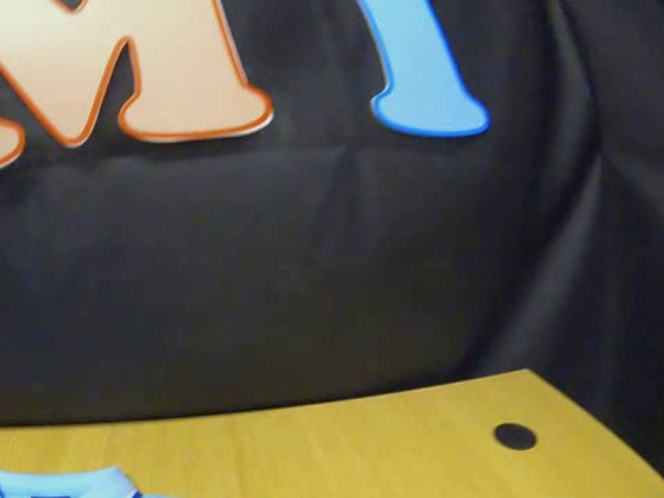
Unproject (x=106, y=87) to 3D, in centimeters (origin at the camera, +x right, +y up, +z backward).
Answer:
(-19.5, 19.0, -37.2)

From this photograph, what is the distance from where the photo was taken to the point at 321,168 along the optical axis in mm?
474

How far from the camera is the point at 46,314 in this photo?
38.1 cm

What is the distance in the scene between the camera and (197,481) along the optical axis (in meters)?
0.345

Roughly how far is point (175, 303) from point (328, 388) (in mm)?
229

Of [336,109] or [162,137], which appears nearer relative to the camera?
[162,137]

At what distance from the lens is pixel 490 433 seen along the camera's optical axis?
455 millimetres

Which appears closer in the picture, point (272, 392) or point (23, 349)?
point (23, 349)

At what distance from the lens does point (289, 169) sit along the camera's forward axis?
46.0 cm

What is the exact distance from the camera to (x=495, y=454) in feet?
1.355

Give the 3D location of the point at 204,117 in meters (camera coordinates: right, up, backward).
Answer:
(-0.114, 0.151, -0.418)

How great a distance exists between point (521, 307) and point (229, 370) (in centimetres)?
44.9

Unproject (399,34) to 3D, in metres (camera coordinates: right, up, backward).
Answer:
(0.116, 0.302, -0.502)

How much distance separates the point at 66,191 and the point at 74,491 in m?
0.329

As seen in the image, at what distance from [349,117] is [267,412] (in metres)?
0.389

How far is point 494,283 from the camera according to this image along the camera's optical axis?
1.979 feet

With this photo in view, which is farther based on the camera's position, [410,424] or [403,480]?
[410,424]

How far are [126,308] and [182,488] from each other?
0.703 feet

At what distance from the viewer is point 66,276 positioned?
383 mm

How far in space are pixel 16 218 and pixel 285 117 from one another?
0.973ft

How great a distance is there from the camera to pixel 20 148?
340 mm

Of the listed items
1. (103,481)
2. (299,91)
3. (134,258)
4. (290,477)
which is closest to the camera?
(103,481)

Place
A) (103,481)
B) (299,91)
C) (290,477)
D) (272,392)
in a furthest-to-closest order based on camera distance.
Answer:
1. (272,392)
2. (299,91)
3. (290,477)
4. (103,481)
